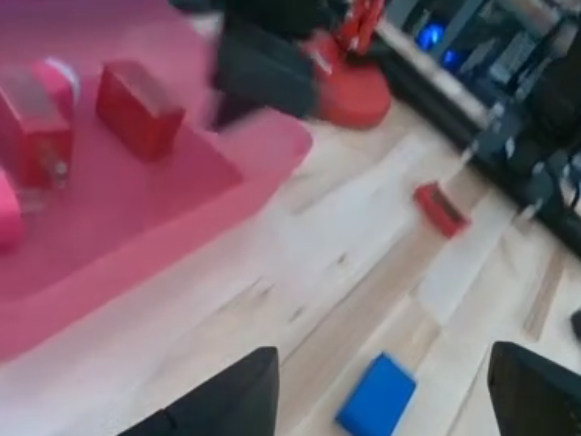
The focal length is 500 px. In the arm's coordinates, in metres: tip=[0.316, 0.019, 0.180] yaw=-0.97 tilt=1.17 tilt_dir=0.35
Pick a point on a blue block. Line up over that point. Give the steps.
Blue block: pixel (370, 413)
Spot straight below the gripper: below the image
Offset right in the image ≈ 0.106 m
Offset up in the image ≈ 0.100 m
Image right, in the arm's axes = (cos(yaw), sin(yaw)) = (cos(-0.97), sin(-0.97)) = (0.565, -0.825)
Image up, in the arm's axes = (-sin(yaw), cos(yaw)) = (0.825, 0.565)
Move = offset right · image right + offset up · image up = 0.106 · (0.565, -0.825) + 0.100 · (0.825, 0.565) = (0.142, -0.031) m
Target = tip + move = (0.316, 0.019) + (0.142, -0.031) = (0.458, -0.012) m
Length of the move = √(0.142² + (-0.031)²) = 0.145 m
Already lined up (within 0.02 m)? 0.145 ≥ 0.02, so no
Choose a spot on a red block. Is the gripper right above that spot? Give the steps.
Red block: pixel (141, 113)
Spot straight below the gripper: below the image
Offset right in the image ≈ -0.093 m
Offset up in the image ≈ 0.267 m
Image right, in the arm's axes = (cos(yaw), sin(yaw)) = (cos(-0.97), sin(-0.97)) = (0.565, -0.825)
Image up, in the arm's axes = (-sin(yaw), cos(yaw)) = (0.825, 0.565)
Move = offset right · image right + offset up · image up = -0.093 · (0.565, -0.825) + 0.267 · (0.825, 0.565) = (0.168, 0.228) m
Target = tip + move = (0.316, 0.019) + (0.168, 0.228) = (0.484, 0.247) m
Length of the move = √(0.168² + 0.228²) = 0.283 m
Lined up (within 0.02 m)? 0.283 ≥ 0.02, so no
